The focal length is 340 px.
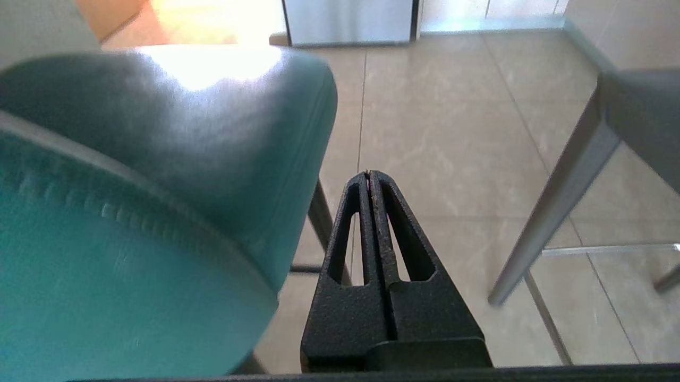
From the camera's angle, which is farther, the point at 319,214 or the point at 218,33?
the point at 218,33

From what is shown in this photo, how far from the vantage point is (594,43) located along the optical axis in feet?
4.811

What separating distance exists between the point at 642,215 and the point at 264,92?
3.651ft

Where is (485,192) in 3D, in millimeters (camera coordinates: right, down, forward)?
(431, 1, 1039)

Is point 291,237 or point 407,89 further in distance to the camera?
point 407,89

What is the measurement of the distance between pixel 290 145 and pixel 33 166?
0.660 ft

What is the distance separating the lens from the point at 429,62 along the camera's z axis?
1.622 metres

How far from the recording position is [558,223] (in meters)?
0.551

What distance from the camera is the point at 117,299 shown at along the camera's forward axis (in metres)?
0.120

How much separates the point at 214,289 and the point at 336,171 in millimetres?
988

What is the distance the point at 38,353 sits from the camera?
0.106 meters

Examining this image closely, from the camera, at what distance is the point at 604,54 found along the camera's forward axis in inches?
54.95

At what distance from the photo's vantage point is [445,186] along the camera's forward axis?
1.067m

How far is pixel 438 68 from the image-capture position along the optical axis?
1579 millimetres

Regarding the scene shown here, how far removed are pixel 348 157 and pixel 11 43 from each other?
865 mm

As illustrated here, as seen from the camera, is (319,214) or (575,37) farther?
(575,37)

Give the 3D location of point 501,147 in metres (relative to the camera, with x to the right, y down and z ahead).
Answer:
(0.544, -0.154, 1.178)
